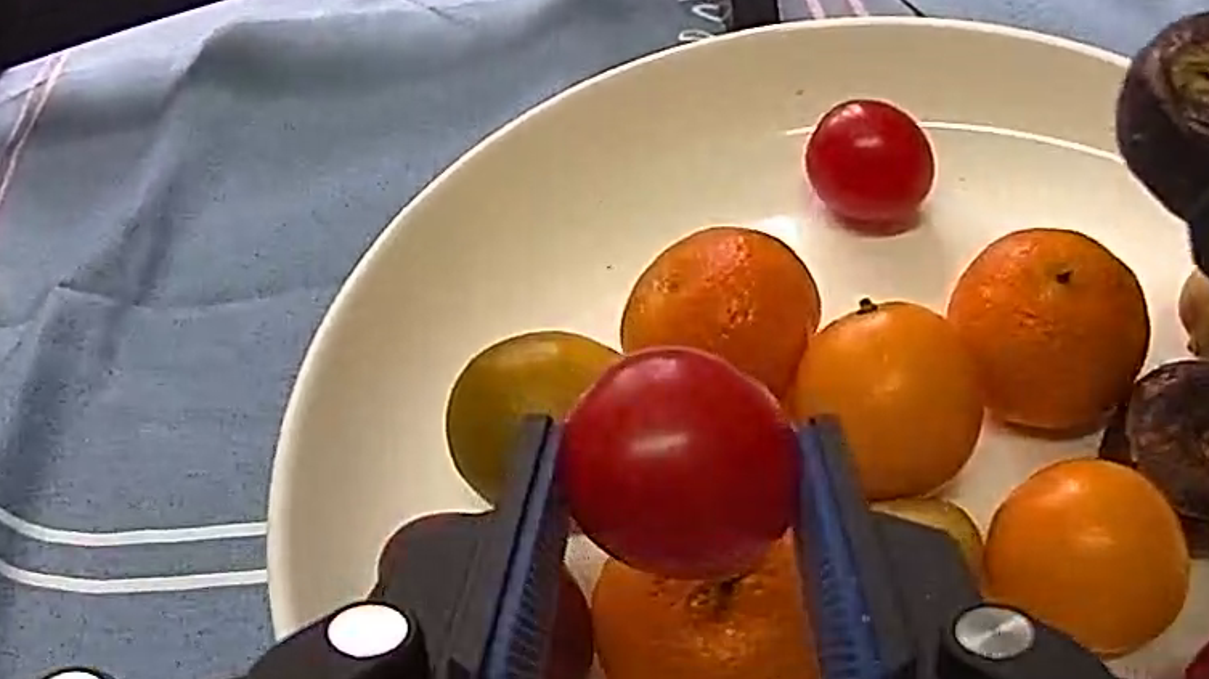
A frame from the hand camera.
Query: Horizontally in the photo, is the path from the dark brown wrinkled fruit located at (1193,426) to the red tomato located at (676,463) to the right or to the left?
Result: left
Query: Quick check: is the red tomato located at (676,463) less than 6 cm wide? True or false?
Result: true
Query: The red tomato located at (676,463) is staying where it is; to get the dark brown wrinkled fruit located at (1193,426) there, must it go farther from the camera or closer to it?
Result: closer
